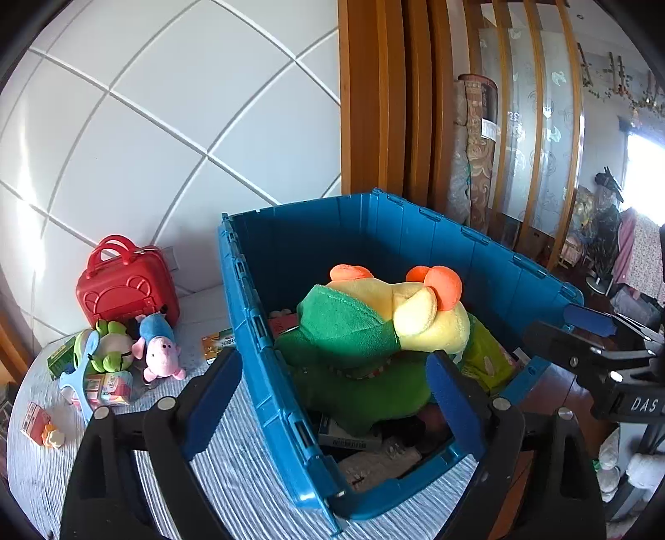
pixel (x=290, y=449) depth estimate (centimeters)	12.6
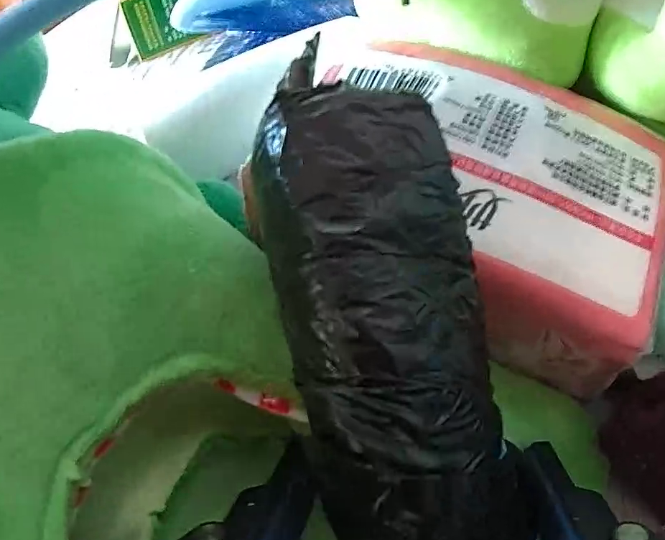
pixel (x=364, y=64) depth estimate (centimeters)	12.3
